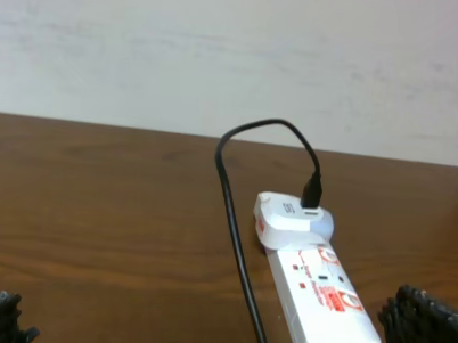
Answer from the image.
**Question:** For alignment with the white adaptor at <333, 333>, would you move the gripper left or right? Return JSON.
**Answer:** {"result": "right"}

**Question:** In the hand cam, gripper up or down to aim squarely at the white adaptor? Return JSON.
**Answer:** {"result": "down"}

**Question:** What distance separates the white adaptor from the camera? In m, please. Return JSON.
**Answer:** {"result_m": 0.273}

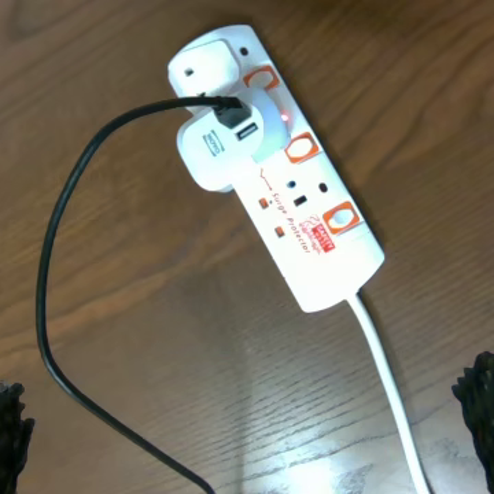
**Question:** For alignment with the white adaptor at <255, 155>, would you move the gripper left or right? Return JSON.
**Answer:** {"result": "right"}

**Question:** What distance separates the white adaptor at <255, 155> from the camera? In m, please. Return JSON.
**Answer:** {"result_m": 0.273}

